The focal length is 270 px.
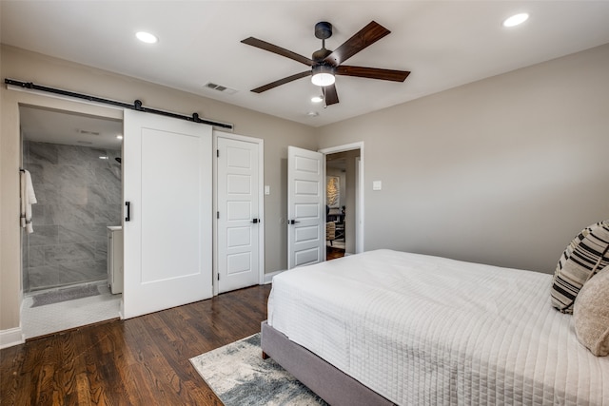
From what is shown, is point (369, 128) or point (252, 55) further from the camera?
point (369, 128)

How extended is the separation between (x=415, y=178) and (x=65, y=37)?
12.4ft

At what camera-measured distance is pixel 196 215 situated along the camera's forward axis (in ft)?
10.9

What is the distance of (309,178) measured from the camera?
14.5ft

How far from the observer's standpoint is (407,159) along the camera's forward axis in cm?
356

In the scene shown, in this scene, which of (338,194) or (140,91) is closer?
(140,91)

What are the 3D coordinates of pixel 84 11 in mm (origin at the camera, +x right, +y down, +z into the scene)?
(-1559, -1354, 1880)

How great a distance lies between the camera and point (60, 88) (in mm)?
2480

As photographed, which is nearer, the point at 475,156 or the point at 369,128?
the point at 475,156

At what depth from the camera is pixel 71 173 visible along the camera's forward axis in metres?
4.32

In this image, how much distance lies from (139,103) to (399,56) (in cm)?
269

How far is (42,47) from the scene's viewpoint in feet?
7.56

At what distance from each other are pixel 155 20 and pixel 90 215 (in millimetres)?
3864

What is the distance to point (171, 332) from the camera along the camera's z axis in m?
2.53

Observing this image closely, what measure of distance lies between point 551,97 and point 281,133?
3.24m

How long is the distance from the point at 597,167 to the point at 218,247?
4.00 meters

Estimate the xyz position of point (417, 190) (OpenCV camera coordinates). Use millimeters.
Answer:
(1467, -161, 3455)

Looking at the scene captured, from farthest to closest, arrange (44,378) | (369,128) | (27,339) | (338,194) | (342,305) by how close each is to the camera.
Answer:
(338,194)
(369,128)
(27,339)
(44,378)
(342,305)

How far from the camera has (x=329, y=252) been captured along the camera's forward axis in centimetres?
646

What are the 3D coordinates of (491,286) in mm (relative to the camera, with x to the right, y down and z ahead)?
(1188, 532, 1688)

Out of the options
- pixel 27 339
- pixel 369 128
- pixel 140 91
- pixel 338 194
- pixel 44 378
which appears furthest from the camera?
pixel 338 194

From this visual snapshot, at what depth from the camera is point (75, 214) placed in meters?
4.34

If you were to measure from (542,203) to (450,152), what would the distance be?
1018 millimetres
